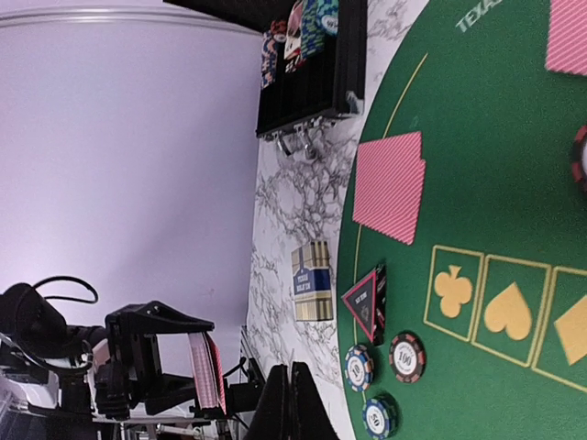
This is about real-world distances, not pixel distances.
Report the point-to-point distance between the point at (x=492, y=256) and the point at (x=553, y=324). Reply in plain English. -> Straight line: 2.1 inches.
What is the distance between the camera and the point at (x=440, y=43)? Reply in plain English. -> I'd estimate 7.4 inches.
Work out how far the point at (x=373, y=28) is from the camera's viewpoint. Reply in plain English. -> It's 10.6 inches away.
the point at (x=553, y=324) vs the point at (x=340, y=177), which is further away
Reply in plain English. -> the point at (x=340, y=177)
How far would I have to move to get from the point at (x=373, y=28) to the point at (x=440, y=43) in a straight line? Reply in plain English. -> About 4.2 inches.
What's the depth to the point at (x=221, y=283)? Reply in plain English. -> 29.1 inches or so.
